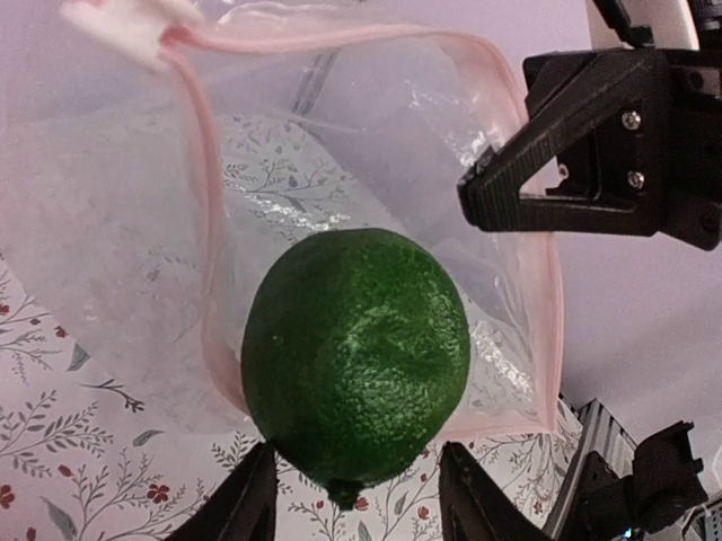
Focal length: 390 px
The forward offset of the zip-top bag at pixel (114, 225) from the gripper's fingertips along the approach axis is 24 cm.
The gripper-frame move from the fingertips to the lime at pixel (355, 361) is 0 cm to the left, 3 cm up and 0 cm forward.
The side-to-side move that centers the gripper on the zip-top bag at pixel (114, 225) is 23 cm to the left.
